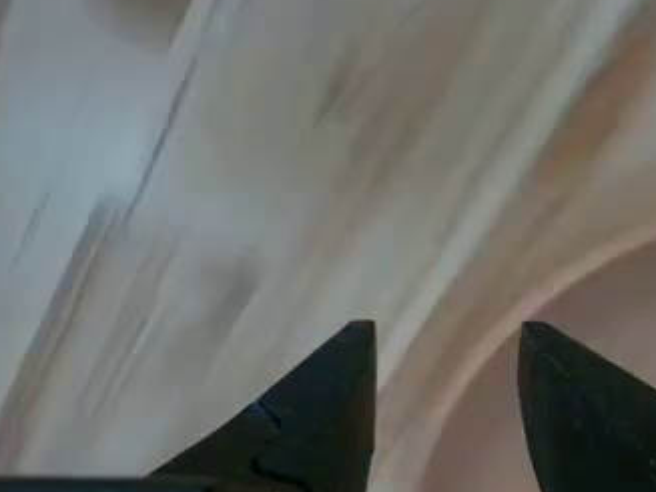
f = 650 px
> Is point column 319, row 488 or point column 582, row 173 the nearer one?
[a] point column 582, row 173
[b] point column 319, row 488
b
> depth of point column 185, row 414
[a] 7 in
[b] 13 in
[c] 38 in
[d] 22 in
a
> Which is nearest the camera out of point column 372, row 163 and point column 325, row 394?
[a] point column 372, row 163
[b] point column 325, row 394
b
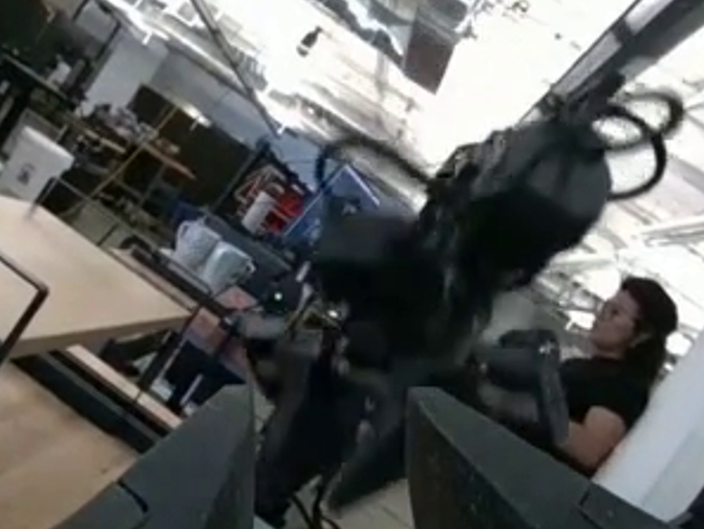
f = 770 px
> Is point column 416, row 499 or point column 200, row 174 the nearer one?
[a] point column 200, row 174
[b] point column 416, row 499
b
> depth of point column 88, row 477
[a] 46 in
[b] 159 in
[c] 86 in
[d] 25 in
d
> Which is nearest the camera out of point column 406, row 297 and point column 164, row 126?
[a] point column 164, row 126
[b] point column 406, row 297
b
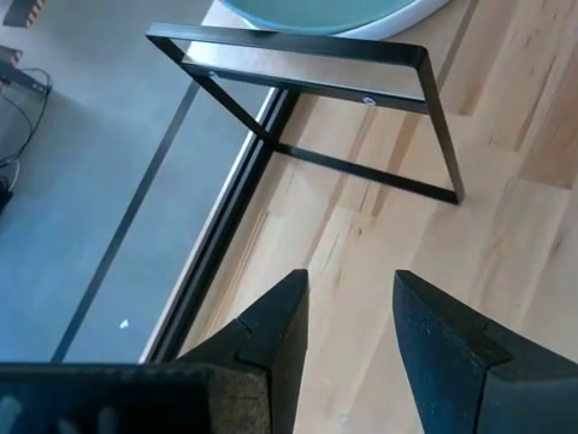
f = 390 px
> Is point column 319, row 162 or point column 522, row 308 the nearer one?
[a] point column 319, row 162
[b] point column 522, row 308
b
> depth of point column 207, row 150
[a] 117 in
[b] 22 in
[c] 38 in
[d] 67 in
d
> Which is nearest the camera out of point column 265, row 82 and point column 241, row 270?
[a] point column 241, row 270
[b] point column 265, row 82
b
